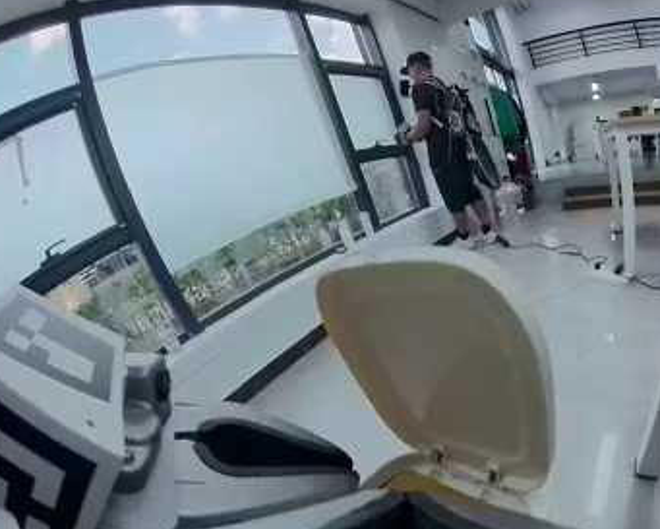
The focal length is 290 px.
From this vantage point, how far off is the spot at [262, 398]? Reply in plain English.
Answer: Depth: 4.6 feet.
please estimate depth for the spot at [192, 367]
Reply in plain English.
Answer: Depth: 4.4 feet.
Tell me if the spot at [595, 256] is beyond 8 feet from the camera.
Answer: no
